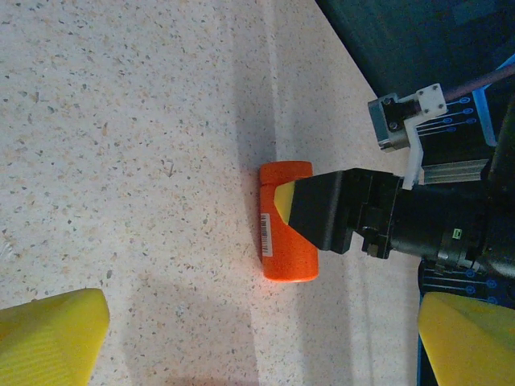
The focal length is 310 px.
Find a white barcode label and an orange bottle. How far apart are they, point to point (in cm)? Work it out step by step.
White barcode label: pixel (267, 252), depth ≈ 28.8 cm
Orange bottle: pixel (290, 257), depth ≈ 28.0 cm
Offset in the image plane ≈ 2.1 cm
Depth offset = 28.8 - 28.0 = 0.8 cm
Distance = √(offset in the image plane² + depth offset²) = √(2.1² + 0.8²) = 2.2 cm
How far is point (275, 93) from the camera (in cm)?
34.8
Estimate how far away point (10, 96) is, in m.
0.17
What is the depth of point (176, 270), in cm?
23.8
